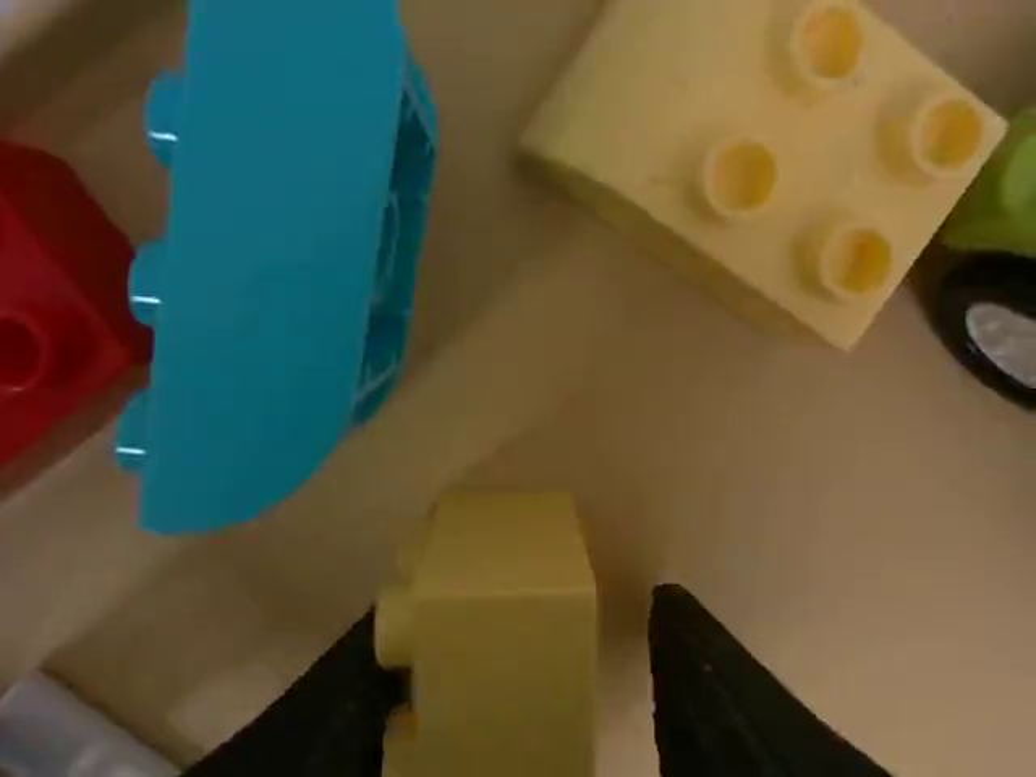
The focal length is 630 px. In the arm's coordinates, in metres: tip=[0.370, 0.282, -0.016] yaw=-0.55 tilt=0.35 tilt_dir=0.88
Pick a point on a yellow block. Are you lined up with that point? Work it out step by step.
Yellow block: at (504, 648)
Going straight down, the gripper lands at: (535, 623)
Offset right in the image ≈ -0.005 m
Offset up in the image ≈ 0.012 m, after correcting for the viewing angle (in raw pixels, the point is below the landing spot)
Image right, in the arm's axes = (cos(yaw), sin(yaw)) = (cos(-0.55), sin(-0.55)) = (0.853, -0.523)
Image up, in the arm's axes = (-sin(yaw), cos(yaw)) = (0.523, 0.853)
Move = offset right · image right + offset up · image up = -0.005 · (0.853, -0.523) + 0.012 · (0.523, 0.853) = (0.002, 0.013) m
New position = tip + move = (0.370, 0.282) + (0.002, 0.013) = (0.372, 0.295) m
Length of the move = √(0.002² + 0.013²) = 0.013 m
Lined up (within 0.02 m)? 0.013 < 0.02, so yes
